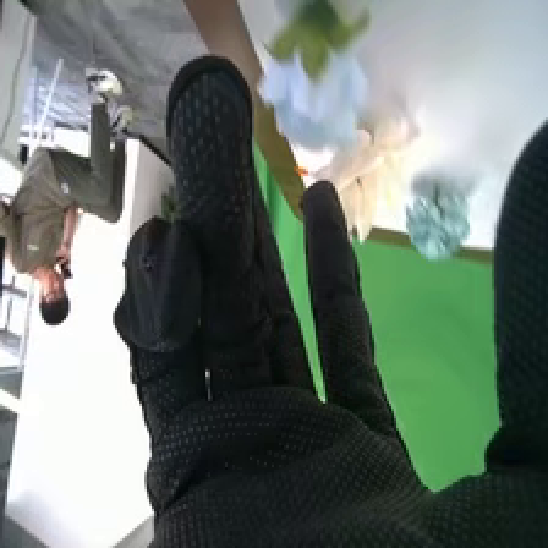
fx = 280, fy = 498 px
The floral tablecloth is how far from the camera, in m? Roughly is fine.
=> Floral tablecloth not visible.
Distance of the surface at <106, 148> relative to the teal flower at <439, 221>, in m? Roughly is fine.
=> 2.5
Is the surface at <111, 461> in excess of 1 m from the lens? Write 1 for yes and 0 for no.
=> 1
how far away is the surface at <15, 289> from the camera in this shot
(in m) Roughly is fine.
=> 3.9
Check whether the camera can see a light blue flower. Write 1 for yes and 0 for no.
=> 1
